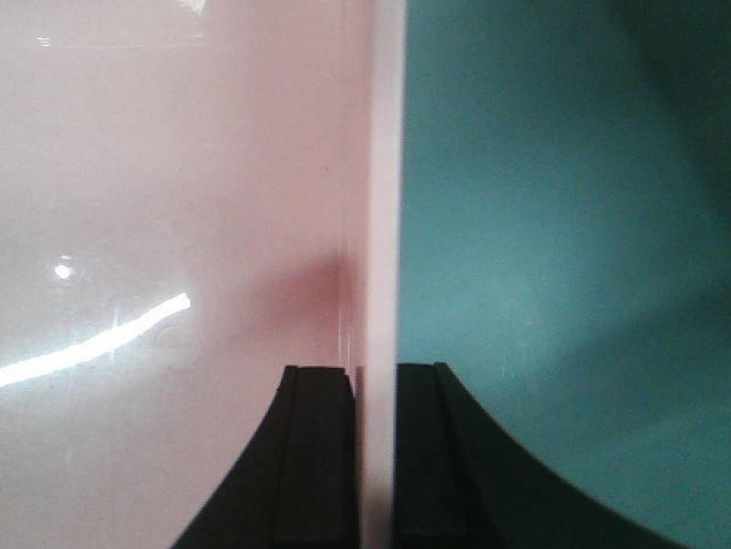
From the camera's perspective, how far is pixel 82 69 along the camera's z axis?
179 millimetres

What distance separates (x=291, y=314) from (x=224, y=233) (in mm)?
34

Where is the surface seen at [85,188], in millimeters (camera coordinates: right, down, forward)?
(-88, -27, 179)

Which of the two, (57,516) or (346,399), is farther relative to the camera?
(57,516)

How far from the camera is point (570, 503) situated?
7.1 cm

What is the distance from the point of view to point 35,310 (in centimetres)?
17.4

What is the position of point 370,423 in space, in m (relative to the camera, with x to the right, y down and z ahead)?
(0.001, 0.024, 0.093)

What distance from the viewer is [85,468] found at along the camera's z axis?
17.2 centimetres

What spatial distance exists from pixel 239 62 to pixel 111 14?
0.04m

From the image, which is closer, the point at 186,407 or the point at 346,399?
the point at 346,399

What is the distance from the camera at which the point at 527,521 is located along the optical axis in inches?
2.62

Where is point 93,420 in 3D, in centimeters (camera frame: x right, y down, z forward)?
(-8.2, 4.4, 17.4)

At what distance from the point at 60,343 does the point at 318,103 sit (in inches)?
4.31

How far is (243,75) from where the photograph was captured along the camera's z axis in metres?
0.18

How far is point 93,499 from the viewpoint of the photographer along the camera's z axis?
0.17 m

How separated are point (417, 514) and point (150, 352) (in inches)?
4.90

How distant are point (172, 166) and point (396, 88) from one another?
0.280 feet

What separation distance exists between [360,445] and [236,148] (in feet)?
0.40

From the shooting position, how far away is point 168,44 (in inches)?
7.14

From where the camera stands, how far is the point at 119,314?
177 millimetres
